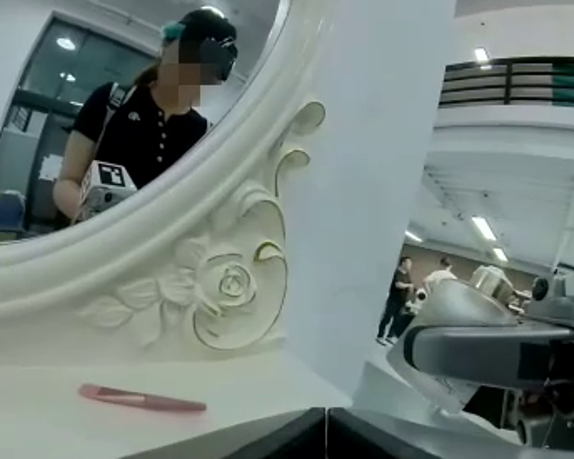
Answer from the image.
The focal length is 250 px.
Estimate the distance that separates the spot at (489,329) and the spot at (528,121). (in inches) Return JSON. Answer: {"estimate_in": 108.0}
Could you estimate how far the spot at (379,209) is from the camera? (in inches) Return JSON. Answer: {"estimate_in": 19.1}
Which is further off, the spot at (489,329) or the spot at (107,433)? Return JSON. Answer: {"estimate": "spot at (107,433)"}
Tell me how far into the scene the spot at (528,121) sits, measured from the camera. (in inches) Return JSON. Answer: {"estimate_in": 64.9}
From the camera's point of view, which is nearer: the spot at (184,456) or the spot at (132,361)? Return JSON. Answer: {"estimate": "spot at (184,456)"}
